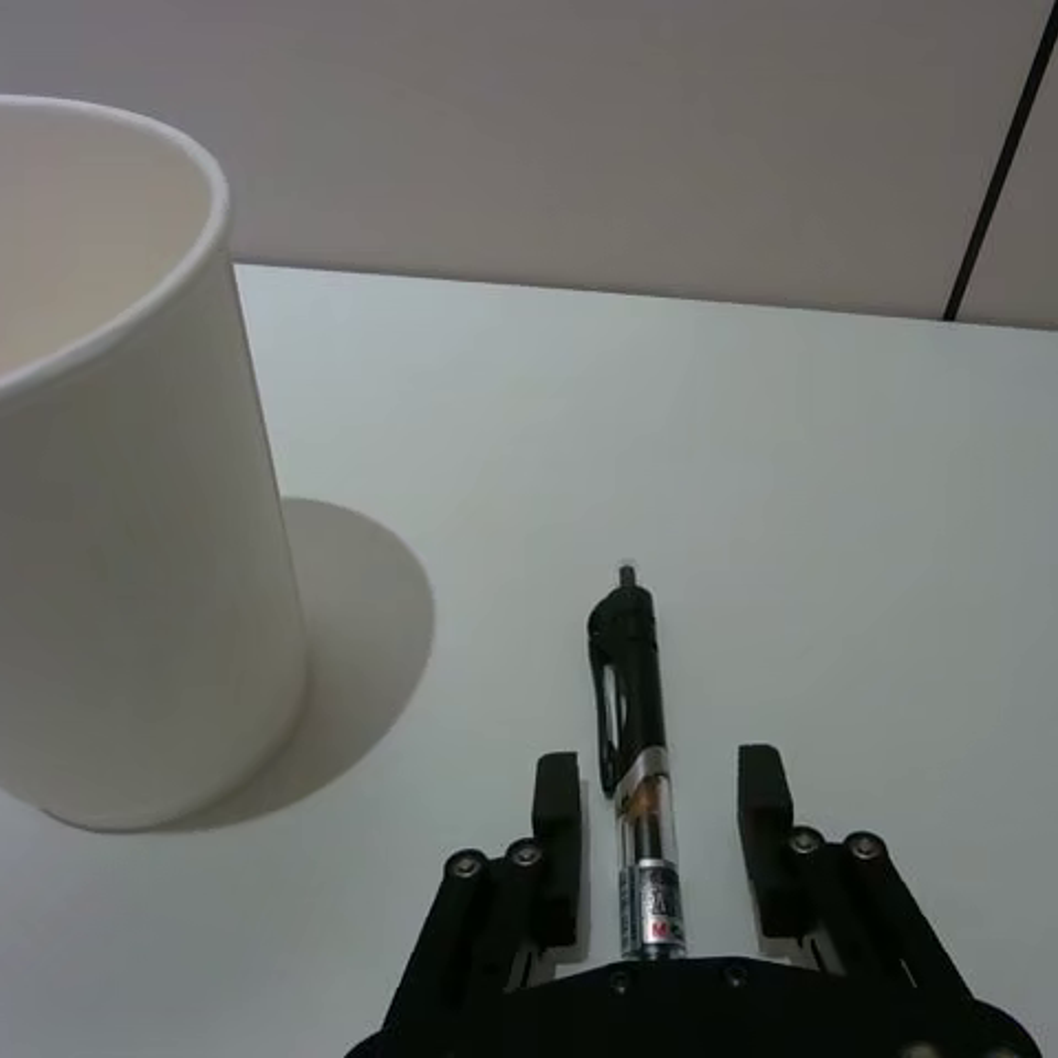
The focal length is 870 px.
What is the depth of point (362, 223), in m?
0.32
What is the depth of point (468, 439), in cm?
27.4
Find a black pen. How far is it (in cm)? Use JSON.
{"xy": [638, 706], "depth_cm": 19.9}
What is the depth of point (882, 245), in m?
0.31
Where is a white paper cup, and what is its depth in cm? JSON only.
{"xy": [71, 488], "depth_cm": 11.3}
